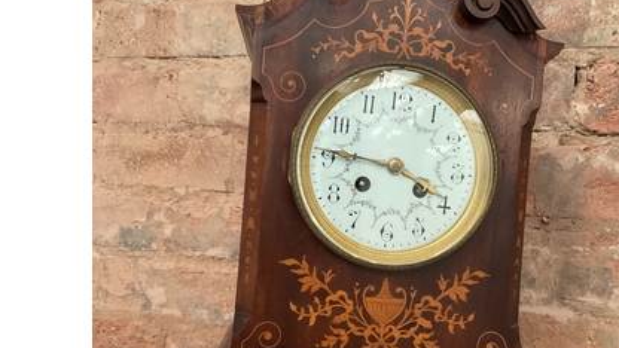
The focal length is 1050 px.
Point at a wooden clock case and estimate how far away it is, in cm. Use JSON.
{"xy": [365, 311], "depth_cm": 76.5}
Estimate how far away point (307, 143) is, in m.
0.762
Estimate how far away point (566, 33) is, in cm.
95.0
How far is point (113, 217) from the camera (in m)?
1.098
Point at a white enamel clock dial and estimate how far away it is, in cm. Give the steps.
Location: (393, 167)
Edges: (290, 162), (494, 171)
Apparent size = √((494 − 290)² + (171 − 162)²) = 204 px
Physical size ≈ 14.9 cm
Distance = focal length × physical size ÷ apparent size = 1050 × 14.9 ÷ 204 = 76.7 cm
